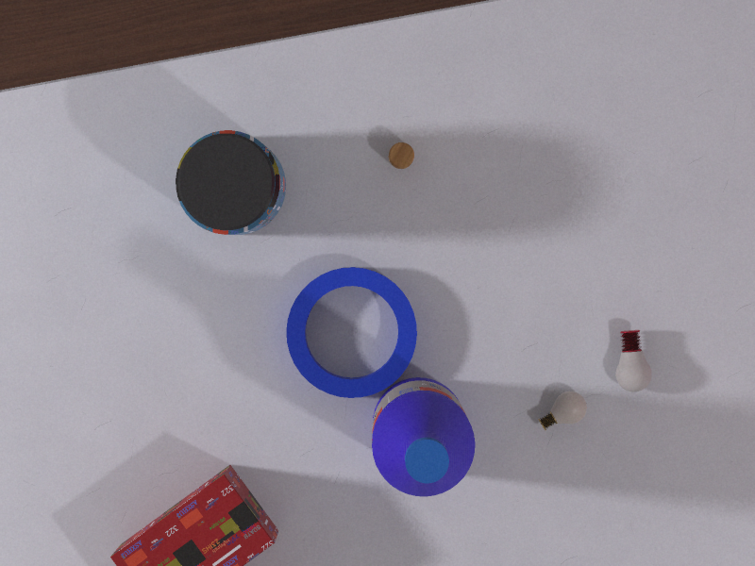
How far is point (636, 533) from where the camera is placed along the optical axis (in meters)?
1.766

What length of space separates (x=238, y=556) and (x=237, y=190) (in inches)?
11.57

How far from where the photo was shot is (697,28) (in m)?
1.757

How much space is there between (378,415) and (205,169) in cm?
22.8

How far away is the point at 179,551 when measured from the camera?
66.64 inches

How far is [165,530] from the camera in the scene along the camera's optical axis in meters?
1.692

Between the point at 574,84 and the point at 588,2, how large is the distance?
0.224ft

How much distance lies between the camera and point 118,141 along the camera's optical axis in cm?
175.9

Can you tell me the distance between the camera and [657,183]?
176.0cm

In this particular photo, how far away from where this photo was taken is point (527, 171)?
1.760m

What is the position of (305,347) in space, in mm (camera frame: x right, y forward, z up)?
(-59, 1739, -52)

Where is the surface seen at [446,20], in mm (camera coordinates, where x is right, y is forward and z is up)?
(57, 1757, 215)

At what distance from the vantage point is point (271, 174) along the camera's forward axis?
5.334ft

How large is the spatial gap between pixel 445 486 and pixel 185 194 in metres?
0.297
